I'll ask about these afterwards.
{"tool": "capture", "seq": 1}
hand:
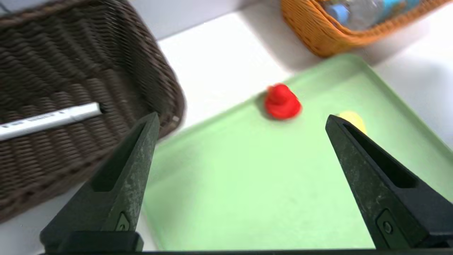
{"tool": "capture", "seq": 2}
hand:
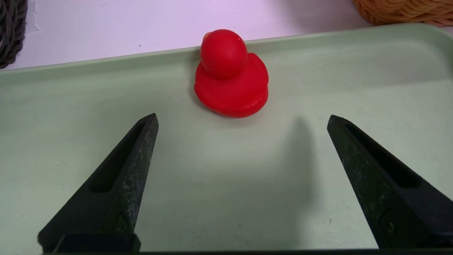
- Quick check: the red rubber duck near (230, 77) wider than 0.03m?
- Yes
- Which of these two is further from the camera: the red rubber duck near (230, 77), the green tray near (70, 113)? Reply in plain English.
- Looks like the green tray.
